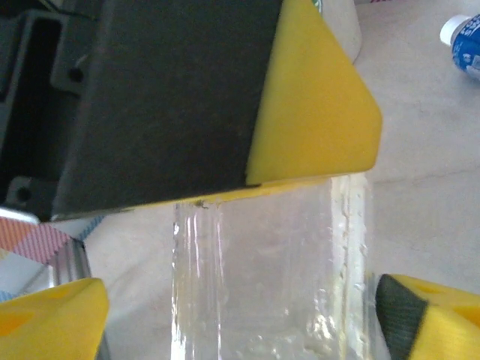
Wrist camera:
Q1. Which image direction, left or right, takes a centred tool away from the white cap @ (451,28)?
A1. left

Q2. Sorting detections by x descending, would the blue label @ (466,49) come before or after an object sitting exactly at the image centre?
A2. before

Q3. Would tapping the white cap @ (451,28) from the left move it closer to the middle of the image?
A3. no

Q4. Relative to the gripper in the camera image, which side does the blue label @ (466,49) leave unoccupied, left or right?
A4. left

